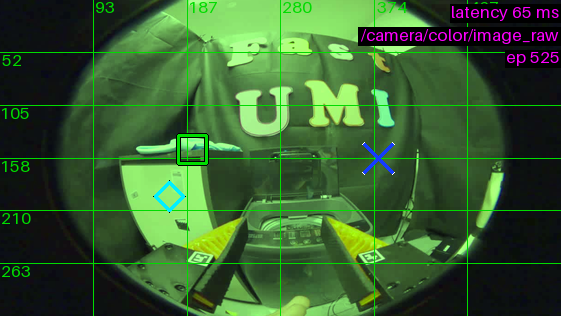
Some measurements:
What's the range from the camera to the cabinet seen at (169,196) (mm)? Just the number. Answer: 319
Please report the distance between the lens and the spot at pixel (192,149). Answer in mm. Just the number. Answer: 305
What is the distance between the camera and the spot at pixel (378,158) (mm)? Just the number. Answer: 786
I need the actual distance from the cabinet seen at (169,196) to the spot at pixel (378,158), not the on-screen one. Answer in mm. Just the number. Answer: 1025
